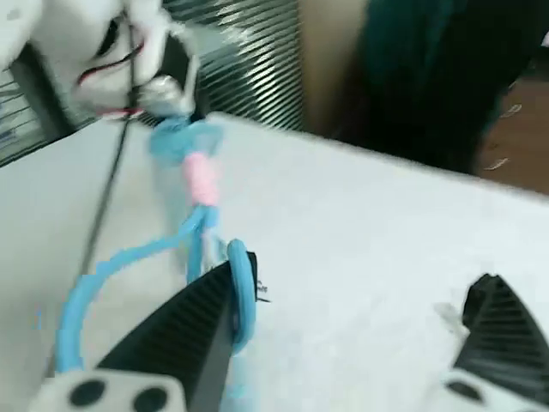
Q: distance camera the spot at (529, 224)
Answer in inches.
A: 18.7
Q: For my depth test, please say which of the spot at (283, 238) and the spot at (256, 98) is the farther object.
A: spot at (256, 98)
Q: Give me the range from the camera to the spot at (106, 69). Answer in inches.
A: 11.3
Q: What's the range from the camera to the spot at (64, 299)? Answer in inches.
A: 16.1
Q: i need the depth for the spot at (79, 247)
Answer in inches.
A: 18.5
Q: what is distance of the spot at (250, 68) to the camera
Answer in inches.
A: 50.8
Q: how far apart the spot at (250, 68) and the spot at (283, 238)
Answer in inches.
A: 38.0
